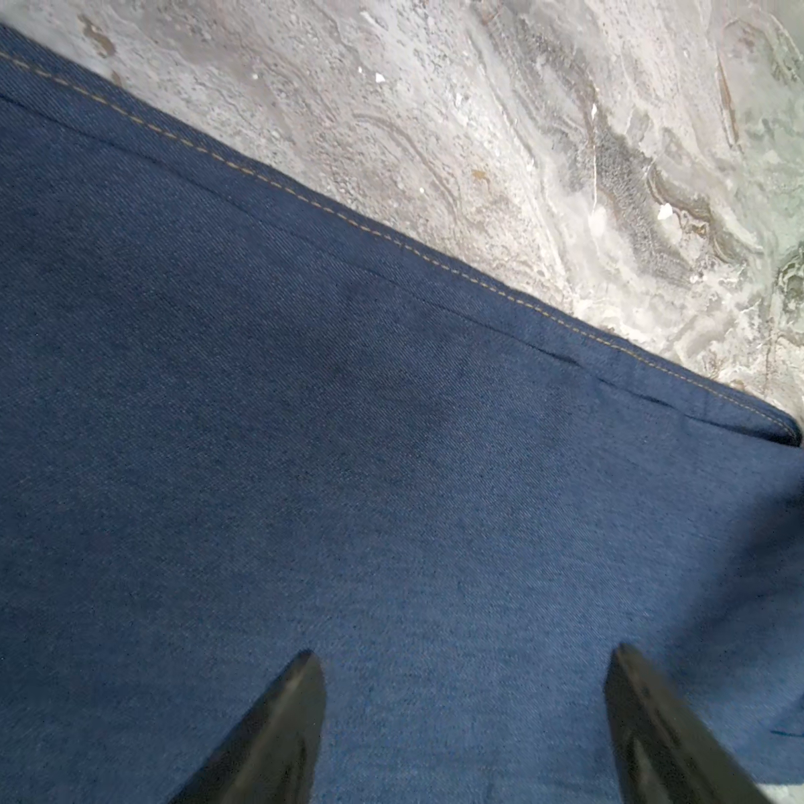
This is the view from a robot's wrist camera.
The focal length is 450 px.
1. Is the separation between the denim and the tool tip below 40 millimetres? Answer yes or no.
no
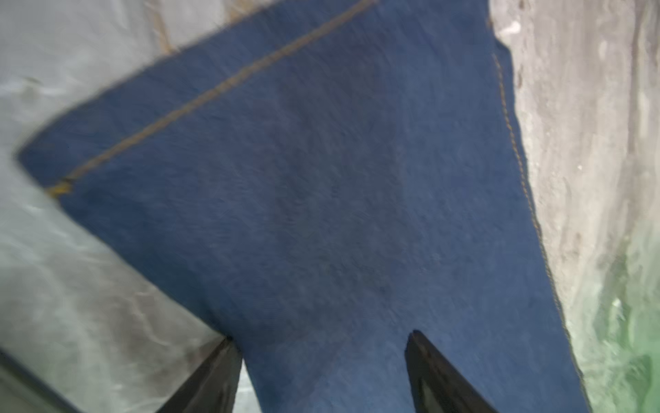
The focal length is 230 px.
2. Is the separation between the denim and the tool tip below 100 millimetres? Answer yes or no.
yes
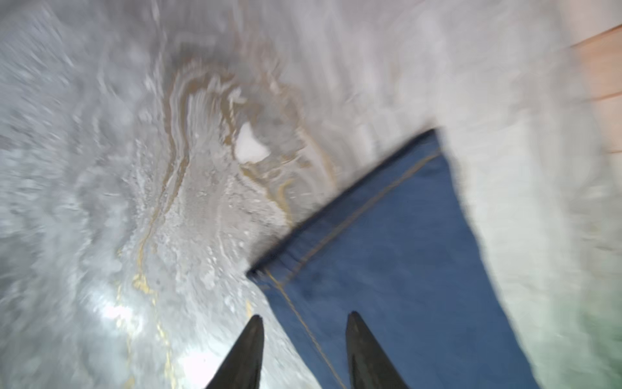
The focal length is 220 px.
3. Is the separation between the dark navy denim trousers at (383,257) and the tool tip below 40 millimetres? Answer yes or no.
no
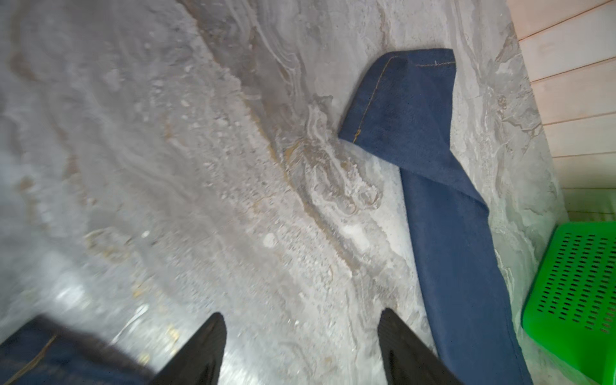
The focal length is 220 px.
4. Is the separation between the denim at (396,122) and the tool tip below 200 millimetres? Answer yes or no.
yes
